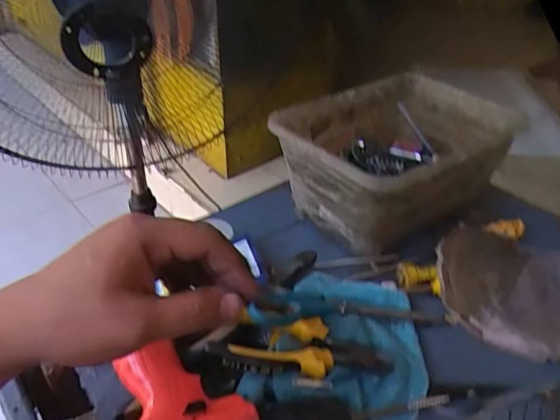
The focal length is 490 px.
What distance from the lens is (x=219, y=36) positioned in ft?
3.616

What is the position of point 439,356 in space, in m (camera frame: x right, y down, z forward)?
(0.148, 0.136, 0.455)

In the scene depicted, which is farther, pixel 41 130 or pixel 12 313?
pixel 41 130

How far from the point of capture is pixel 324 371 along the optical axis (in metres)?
0.400

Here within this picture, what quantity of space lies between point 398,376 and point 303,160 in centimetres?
24.3

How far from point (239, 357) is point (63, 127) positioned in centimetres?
36.6

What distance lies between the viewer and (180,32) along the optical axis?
1.234m

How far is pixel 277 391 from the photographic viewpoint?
0.393 m

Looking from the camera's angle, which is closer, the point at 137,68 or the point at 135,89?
the point at 137,68

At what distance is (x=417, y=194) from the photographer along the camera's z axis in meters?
0.513

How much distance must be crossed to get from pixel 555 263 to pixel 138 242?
49.0 cm

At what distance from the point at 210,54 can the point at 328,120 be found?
31.55 inches

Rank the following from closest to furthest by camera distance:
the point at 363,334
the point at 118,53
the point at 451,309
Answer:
1. the point at 363,334
2. the point at 451,309
3. the point at 118,53

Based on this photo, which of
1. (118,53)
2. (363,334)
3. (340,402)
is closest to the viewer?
(340,402)

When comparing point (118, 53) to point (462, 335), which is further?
point (118, 53)

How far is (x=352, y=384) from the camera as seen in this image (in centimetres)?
41.0

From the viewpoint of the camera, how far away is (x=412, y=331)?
47.2 cm

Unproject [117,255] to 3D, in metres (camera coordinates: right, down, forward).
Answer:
(-0.084, 0.023, 0.253)

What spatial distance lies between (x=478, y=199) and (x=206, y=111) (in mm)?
379

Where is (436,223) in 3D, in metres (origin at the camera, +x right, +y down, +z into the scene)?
(0.192, 0.016, 0.599)

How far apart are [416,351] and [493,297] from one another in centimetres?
10.9

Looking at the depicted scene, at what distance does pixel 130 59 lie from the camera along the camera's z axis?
55.4 cm

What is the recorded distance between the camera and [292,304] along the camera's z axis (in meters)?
0.435
